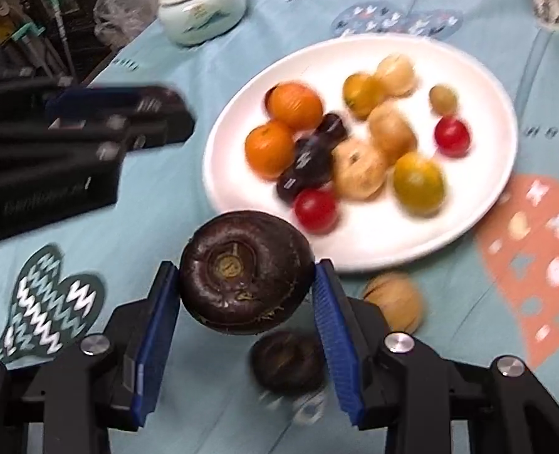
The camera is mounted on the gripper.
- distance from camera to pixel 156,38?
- 56.0cm.
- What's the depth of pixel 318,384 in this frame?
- 21.4cm.
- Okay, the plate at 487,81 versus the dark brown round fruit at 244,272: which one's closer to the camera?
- Should be the dark brown round fruit.
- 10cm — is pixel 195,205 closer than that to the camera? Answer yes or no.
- No
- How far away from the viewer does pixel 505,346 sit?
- Maybe 20.0cm.
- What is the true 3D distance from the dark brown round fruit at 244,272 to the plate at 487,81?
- Around 27.7cm.
